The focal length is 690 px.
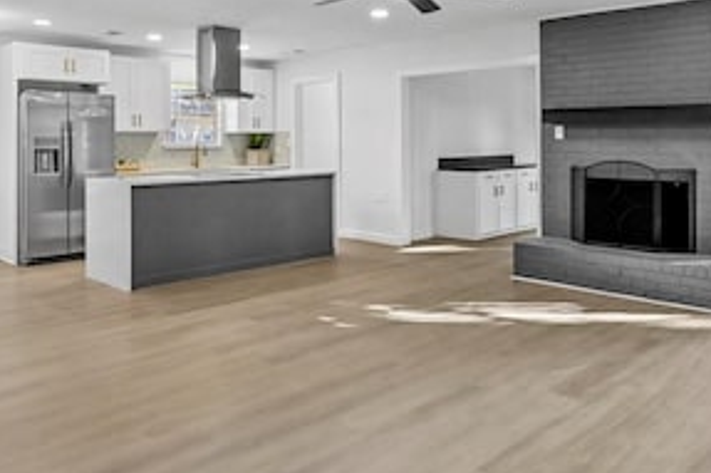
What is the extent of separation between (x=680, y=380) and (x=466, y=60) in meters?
4.58

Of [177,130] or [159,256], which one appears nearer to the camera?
[159,256]

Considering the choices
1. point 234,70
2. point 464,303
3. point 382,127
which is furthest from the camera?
point 382,127

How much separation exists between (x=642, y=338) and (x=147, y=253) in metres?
4.10

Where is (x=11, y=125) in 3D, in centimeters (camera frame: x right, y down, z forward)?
(-366, -121, 731)

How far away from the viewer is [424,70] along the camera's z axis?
7.94 metres

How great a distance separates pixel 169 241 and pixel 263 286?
98 centimetres

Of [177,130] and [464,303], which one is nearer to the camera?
[464,303]

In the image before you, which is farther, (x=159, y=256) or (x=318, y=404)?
(x=159, y=256)

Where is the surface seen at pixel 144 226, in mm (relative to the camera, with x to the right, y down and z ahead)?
(-1865, -121, 6205)

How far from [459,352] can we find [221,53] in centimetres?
413

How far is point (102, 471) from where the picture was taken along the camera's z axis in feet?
9.50

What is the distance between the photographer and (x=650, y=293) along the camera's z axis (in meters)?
5.49

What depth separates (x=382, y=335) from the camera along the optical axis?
4.66 m

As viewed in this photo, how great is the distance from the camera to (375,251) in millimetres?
8105

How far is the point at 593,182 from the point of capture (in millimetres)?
6426

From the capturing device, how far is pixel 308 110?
32.0 feet

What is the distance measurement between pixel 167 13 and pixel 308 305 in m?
3.00

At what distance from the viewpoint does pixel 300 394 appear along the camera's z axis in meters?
3.66

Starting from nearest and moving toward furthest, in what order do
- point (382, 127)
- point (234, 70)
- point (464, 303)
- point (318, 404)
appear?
point (318, 404) → point (464, 303) → point (234, 70) → point (382, 127)

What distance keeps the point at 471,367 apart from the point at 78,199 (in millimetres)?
5378

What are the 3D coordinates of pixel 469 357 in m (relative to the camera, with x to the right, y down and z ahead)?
(0.67, 0.69, 4.19)

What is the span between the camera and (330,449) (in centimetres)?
306
